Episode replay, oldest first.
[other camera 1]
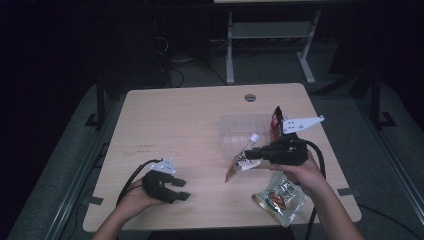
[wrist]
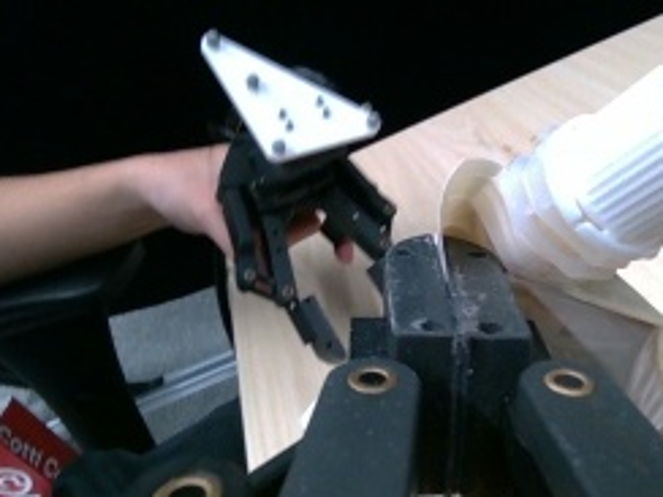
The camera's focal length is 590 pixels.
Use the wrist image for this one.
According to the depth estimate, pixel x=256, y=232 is 32.9 centimeters from the camera.
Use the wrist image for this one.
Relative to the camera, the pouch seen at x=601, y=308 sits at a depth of 11.0 centimeters.
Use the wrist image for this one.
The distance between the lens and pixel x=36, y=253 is 45.5 centimeters.
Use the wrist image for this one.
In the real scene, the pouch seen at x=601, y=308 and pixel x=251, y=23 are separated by 102.7 centimeters, point to point.
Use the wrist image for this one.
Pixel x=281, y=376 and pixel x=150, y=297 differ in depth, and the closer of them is pixel x=281, y=376.
